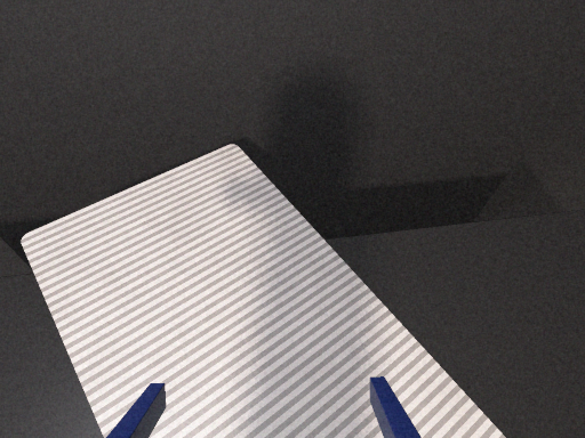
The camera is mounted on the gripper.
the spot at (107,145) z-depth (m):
0.630
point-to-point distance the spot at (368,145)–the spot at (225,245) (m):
0.406
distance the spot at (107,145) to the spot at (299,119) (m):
0.312
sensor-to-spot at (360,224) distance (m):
0.954
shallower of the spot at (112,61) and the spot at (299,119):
spot at (112,61)
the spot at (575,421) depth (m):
0.354
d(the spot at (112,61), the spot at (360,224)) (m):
0.631
